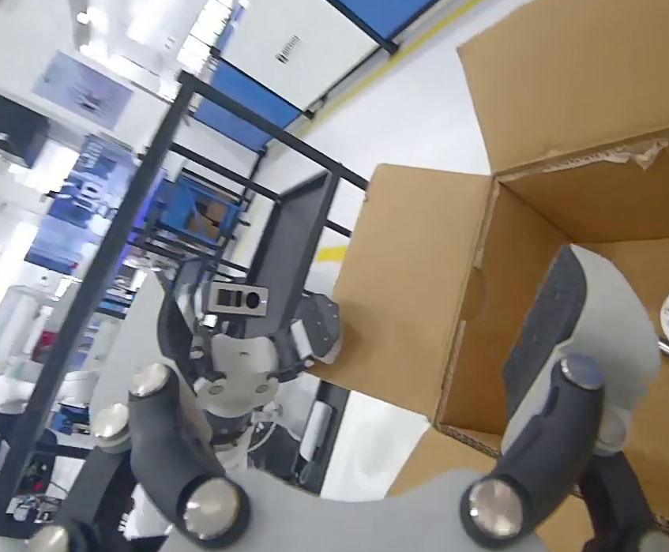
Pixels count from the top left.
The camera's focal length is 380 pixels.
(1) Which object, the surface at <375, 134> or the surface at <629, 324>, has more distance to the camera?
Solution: the surface at <375, 134>
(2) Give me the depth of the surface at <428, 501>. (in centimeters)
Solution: 6.3cm
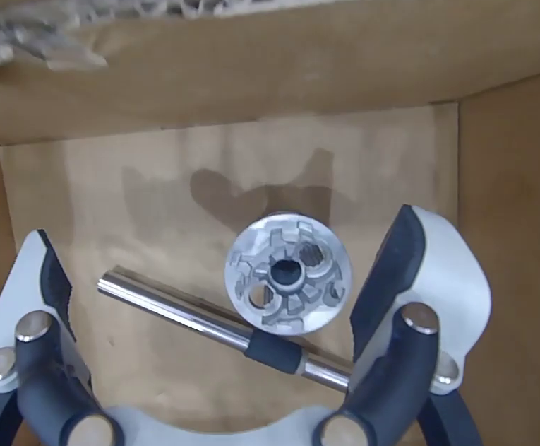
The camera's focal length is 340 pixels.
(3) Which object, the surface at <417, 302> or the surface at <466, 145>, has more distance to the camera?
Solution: the surface at <466, 145>
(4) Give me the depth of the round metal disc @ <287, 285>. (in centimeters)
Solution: 17.1cm
